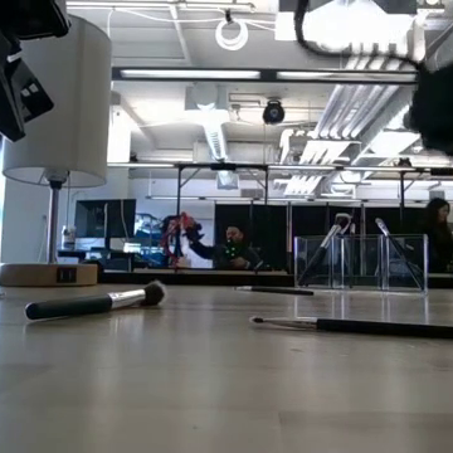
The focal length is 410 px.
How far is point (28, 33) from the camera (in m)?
0.348
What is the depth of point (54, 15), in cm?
33.7
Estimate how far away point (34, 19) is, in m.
0.336
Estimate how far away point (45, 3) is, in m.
0.324
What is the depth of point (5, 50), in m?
0.349
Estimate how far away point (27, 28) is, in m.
0.343
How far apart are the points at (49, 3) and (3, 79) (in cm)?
7.2
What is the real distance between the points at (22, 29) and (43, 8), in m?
0.032
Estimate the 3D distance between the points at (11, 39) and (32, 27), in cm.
2.1
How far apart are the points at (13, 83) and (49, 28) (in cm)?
6.0
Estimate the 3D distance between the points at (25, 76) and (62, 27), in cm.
5.2
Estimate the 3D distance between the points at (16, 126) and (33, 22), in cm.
10.0
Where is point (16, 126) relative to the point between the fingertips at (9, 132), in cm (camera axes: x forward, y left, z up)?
0.4, -0.3, 0.6
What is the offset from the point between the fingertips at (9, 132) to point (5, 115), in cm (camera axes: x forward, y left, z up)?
-0.4, 0.1, 1.2
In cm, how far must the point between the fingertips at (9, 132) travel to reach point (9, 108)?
1.8
